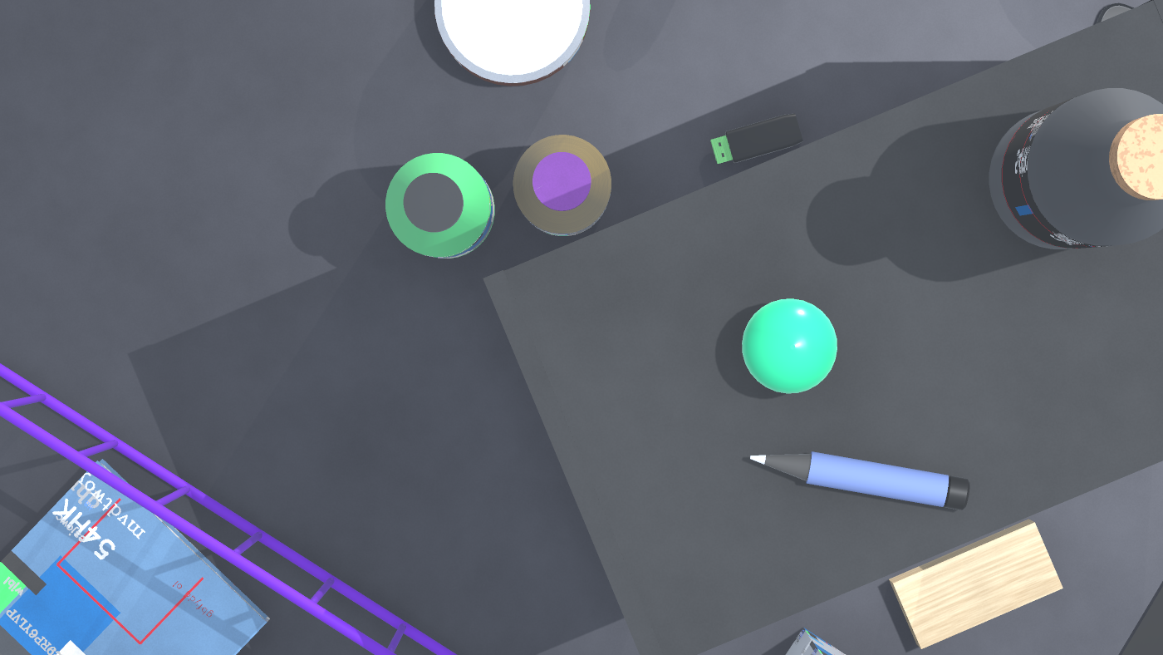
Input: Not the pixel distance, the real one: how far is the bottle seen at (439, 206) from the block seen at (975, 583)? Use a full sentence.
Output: The distance from the bottle seen at (439, 206) to the block seen at (975, 583) is 38cm.
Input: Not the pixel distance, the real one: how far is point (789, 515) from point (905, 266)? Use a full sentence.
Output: The distance from point (789, 515) to point (905, 266) is 12cm.
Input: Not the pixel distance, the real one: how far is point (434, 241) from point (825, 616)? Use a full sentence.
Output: The distance from point (434, 241) to point (825, 616) is 32cm.
